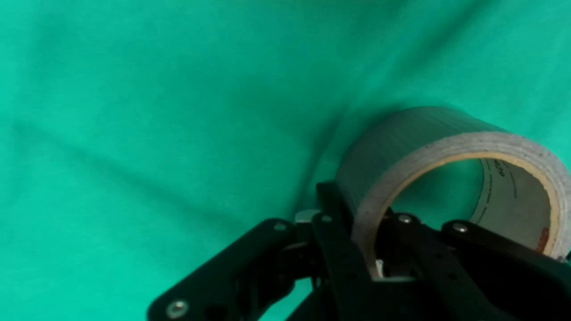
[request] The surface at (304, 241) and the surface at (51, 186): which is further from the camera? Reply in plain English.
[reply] I think the surface at (51, 186).
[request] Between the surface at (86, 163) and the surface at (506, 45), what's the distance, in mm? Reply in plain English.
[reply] Looks like 224 mm.
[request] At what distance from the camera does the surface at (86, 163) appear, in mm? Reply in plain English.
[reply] About 177 mm.
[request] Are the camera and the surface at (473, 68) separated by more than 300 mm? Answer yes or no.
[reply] No
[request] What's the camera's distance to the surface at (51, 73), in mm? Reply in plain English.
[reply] Roughly 159 mm.
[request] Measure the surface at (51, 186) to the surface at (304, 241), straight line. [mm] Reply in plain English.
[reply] The distance is about 151 mm.
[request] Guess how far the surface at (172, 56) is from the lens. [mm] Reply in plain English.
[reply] It's roughly 158 mm from the lens.
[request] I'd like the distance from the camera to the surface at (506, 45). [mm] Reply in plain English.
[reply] Approximately 159 mm.
